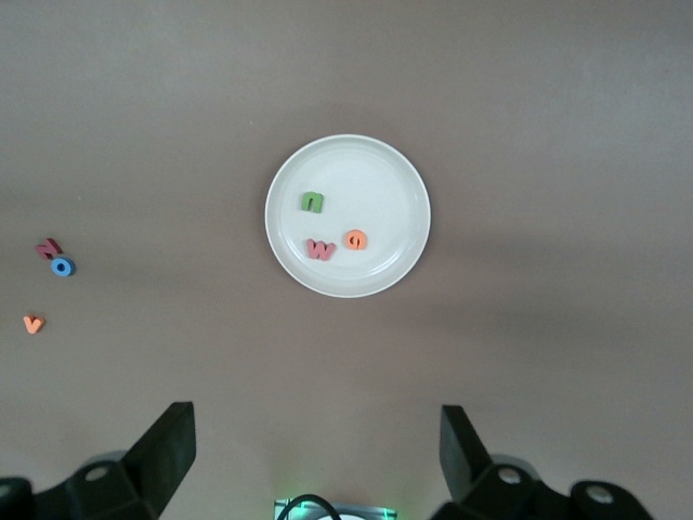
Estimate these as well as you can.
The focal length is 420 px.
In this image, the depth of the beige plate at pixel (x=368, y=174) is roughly 50.6 centimeters.
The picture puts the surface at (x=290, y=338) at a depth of 57.8 centimeters.
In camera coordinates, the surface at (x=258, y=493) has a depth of 66.1 centimeters.
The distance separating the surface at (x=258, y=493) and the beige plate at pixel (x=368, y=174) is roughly 52.5 centimeters.
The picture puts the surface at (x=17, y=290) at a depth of 56.3 centimeters.
